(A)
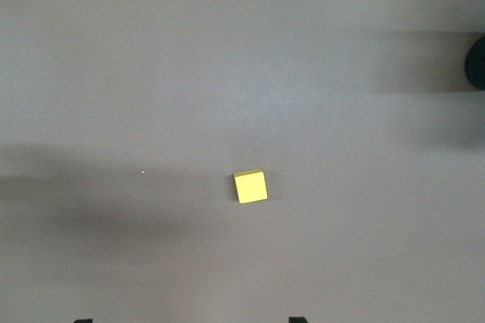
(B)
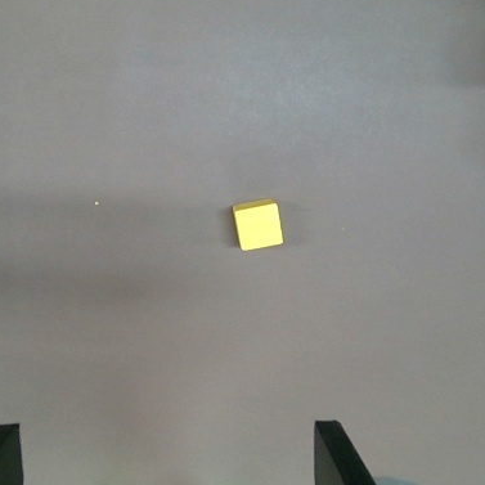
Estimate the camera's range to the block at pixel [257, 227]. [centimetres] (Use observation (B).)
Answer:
57.8 cm
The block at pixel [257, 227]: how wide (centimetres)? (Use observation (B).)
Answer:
5.2 cm
